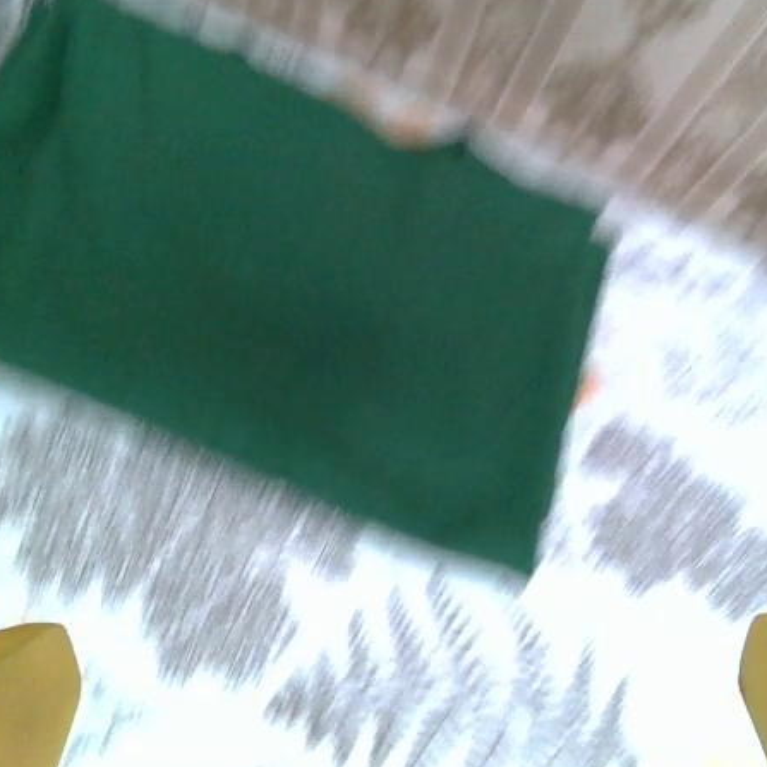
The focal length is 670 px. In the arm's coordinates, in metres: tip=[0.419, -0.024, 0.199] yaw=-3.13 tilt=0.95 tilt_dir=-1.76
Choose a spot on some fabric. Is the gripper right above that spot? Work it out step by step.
Fabric: pixel (299, 292)
Where the gripper would land: (273, 710)
Gap right in the picture ≈ -0.004 m
Gap up in the picture ≈ 0.174 m
Picture right, in the arm's axes = (cos(yaw), sin(yaw)) = (cos(-3.13), sin(-3.13)) = (-1.000, -0.012)
Picture up, in the arm's axes = (-sin(yaw), cos(yaw)) = (0.012, -1.000)
Move = gap right × picture right + gap up × picture up = -0.004 × (-1.000, -0.012) + 0.174 × (0.012, -1.000) = (0.006, -0.174) m
Goal = tip + move = (0.419, -0.024) + (0.006, -0.174) = (0.425, -0.198) m
Distance to move = √(0.006² + (-0.174)²) = 0.174 m
Lined up (within 0.02 m)? 0.174 ≥ 0.02, so no
